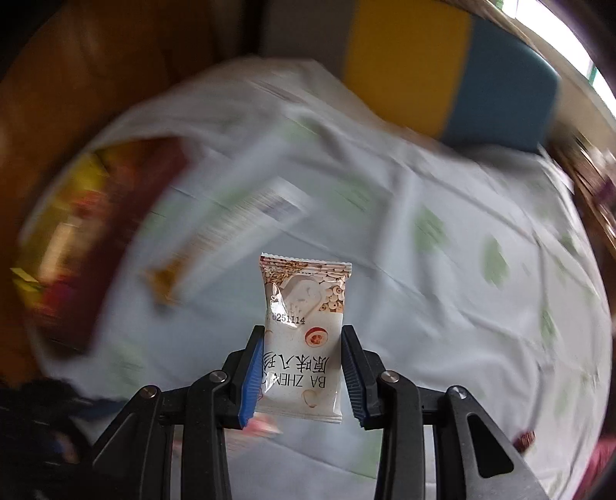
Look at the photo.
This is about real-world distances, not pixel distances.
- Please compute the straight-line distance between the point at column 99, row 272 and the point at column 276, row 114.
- 30.1 cm
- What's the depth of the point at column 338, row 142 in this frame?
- 27.7 cm
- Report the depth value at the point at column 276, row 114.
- 28.8 cm
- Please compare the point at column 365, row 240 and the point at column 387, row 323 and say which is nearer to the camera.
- the point at column 387, row 323
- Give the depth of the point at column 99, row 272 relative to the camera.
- 16.5 cm
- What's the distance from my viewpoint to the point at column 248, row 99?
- 38.5 cm
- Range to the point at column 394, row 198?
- 24.1 cm
